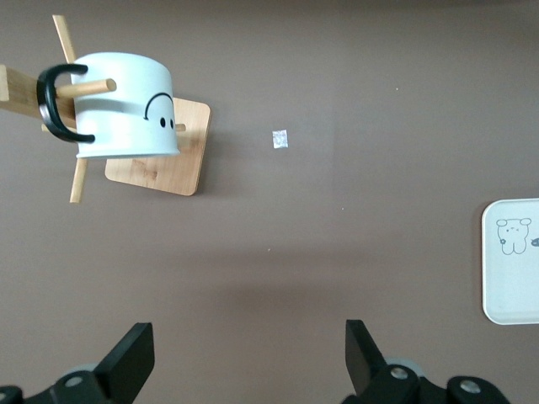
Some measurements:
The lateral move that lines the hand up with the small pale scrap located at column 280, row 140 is 2.3cm to the right.
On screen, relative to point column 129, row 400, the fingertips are higher.
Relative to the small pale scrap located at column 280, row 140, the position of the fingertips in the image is lower.
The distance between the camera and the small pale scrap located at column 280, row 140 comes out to 56.2cm.
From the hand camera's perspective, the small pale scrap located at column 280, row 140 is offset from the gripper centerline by 13.9cm up.
